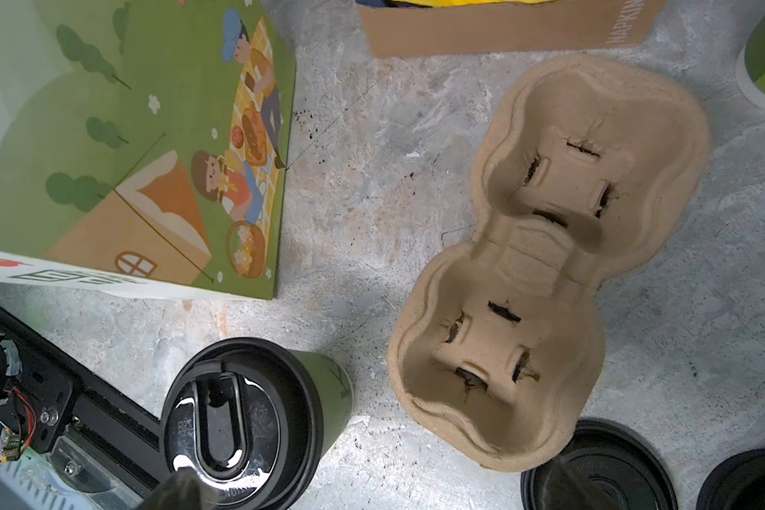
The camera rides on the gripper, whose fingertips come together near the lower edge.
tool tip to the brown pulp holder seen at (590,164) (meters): 0.229
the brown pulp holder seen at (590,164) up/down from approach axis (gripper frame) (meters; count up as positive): 0.037
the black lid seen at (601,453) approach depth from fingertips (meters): 0.100
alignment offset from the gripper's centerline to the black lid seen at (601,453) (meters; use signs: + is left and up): -0.144, -0.113
